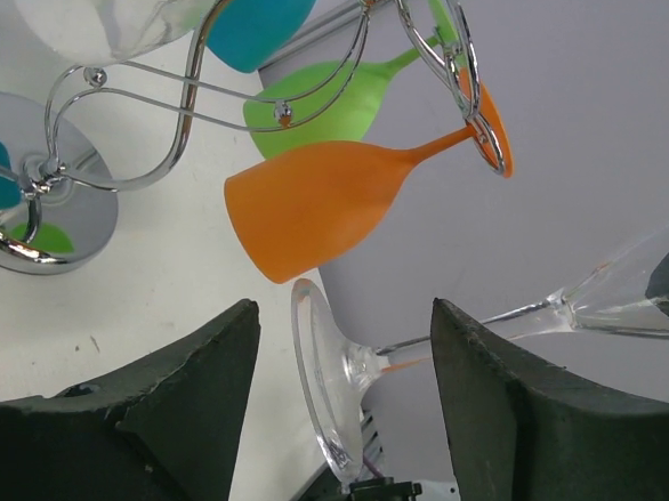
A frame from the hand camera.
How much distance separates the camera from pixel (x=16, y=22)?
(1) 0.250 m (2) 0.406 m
(2)
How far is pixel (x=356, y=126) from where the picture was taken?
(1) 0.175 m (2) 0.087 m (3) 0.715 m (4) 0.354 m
(4)
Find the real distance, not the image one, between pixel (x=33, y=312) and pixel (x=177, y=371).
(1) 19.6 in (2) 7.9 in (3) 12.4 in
(3)
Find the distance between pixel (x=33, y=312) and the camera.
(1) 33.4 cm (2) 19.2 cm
(1)
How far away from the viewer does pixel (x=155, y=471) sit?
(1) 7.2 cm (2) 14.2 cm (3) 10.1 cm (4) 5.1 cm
(1)
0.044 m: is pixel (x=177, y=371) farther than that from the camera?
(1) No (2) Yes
(2)
